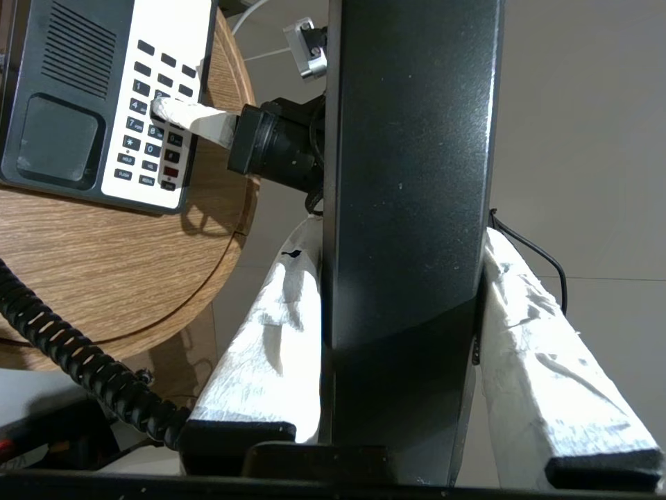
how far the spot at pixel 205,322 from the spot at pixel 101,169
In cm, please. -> Straight line: 102.0 cm.
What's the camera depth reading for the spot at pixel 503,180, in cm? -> Estimated at 83.9 cm.
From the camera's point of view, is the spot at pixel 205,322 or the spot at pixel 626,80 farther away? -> The farther one is the spot at pixel 205,322.
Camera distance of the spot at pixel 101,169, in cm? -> 37.2 cm from the camera.
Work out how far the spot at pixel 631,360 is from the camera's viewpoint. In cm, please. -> I'd estimate 77.0 cm.
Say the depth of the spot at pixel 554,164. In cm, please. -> 79.6 cm, roughly.
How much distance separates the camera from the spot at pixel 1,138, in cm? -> Approximately 31.4 cm.
